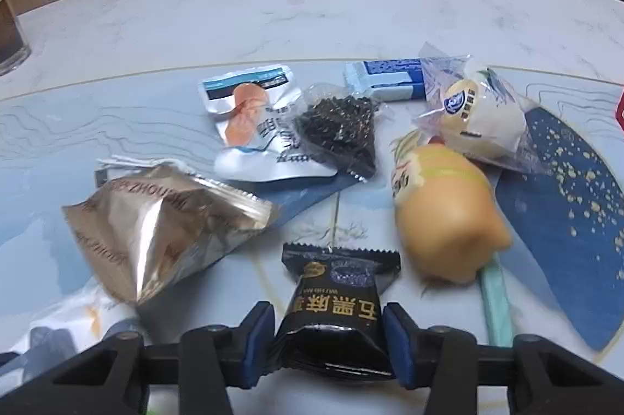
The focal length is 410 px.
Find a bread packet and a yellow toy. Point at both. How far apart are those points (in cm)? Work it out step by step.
Bread packet: at (476, 116), depth ≈ 20.8 cm
Yellow toy: at (443, 214), depth ≈ 16.0 cm
Offset in the image plane ≈ 6.4 cm
Depth offset = 20.8 − 16.0 = 4.8 cm
Total distance = √(offset in the image plane² + depth offset²) = √(6.4² + 4.8²) = 8.0 cm
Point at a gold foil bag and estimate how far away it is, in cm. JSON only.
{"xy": [159, 225], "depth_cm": 15.4}
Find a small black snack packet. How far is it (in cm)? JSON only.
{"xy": [337, 307], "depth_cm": 12.9}
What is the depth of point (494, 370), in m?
0.083
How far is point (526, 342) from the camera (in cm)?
8.4
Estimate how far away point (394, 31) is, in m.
0.343
